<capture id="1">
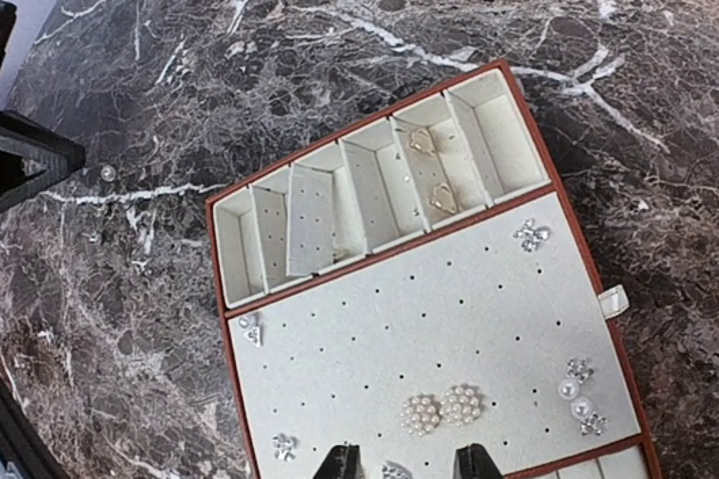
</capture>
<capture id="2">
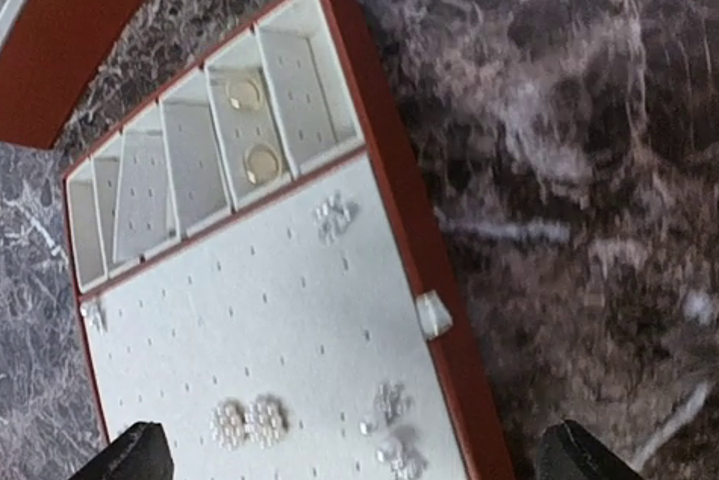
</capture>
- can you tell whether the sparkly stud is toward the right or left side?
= left
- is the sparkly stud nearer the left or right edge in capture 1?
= right
